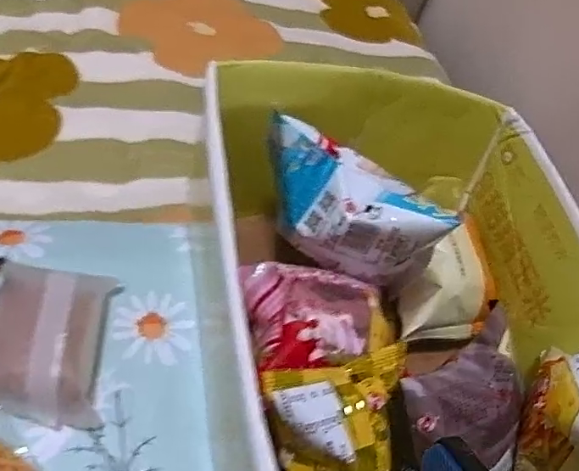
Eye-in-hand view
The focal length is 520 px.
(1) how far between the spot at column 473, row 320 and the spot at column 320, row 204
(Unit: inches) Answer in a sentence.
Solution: From the spot at column 473, row 320 to the spot at column 320, row 204 it is 6 inches.
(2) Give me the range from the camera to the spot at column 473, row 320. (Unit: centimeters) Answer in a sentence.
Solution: The z-distance from the camera to the spot at column 473, row 320 is 37 centimeters.
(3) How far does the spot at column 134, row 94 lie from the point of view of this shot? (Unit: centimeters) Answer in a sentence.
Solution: The camera sees the spot at column 134, row 94 at a depth of 74 centimeters.
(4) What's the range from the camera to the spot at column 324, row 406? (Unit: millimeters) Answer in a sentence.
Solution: In camera coordinates, the spot at column 324, row 406 has a depth of 243 millimeters.
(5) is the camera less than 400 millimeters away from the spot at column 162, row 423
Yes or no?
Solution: Yes.
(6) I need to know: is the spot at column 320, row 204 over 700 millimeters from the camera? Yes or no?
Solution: No.
